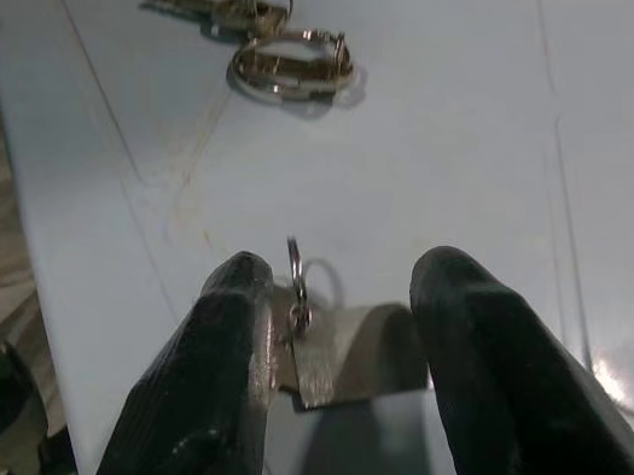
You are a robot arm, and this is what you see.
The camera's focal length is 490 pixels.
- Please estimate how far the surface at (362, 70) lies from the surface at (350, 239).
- About 6.9 centimetres.
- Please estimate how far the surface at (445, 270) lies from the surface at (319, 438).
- About 4.3 centimetres.
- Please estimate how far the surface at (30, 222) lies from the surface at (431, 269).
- About 10.7 centimetres.
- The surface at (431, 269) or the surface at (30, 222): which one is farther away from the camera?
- The surface at (30, 222), by depth.
